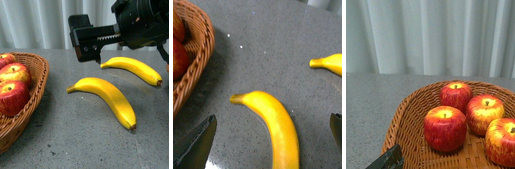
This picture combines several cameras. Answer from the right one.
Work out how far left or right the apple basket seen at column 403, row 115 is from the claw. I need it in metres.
0.100 metres to the left to line up with the apple basket seen at column 403, row 115.

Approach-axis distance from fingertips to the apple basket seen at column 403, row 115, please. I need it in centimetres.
18.1 centimetres forward.

